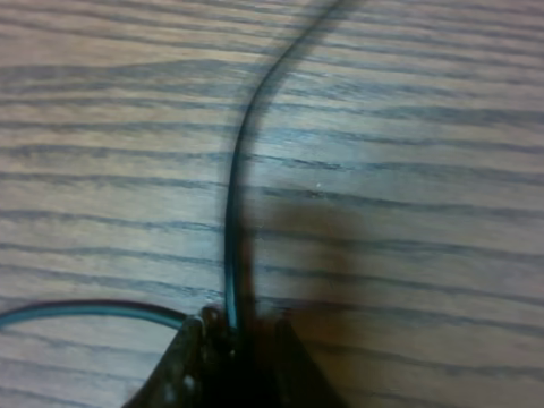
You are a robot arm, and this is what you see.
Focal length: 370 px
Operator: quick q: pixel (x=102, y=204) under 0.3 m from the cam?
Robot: Yes.
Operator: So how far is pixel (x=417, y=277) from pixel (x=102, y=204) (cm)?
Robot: ~9.2 cm
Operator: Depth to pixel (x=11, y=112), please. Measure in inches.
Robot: Roughly 4.3 in.
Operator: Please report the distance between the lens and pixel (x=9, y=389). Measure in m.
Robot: 0.102 m from the camera.
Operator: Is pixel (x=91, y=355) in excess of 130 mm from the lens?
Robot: No.
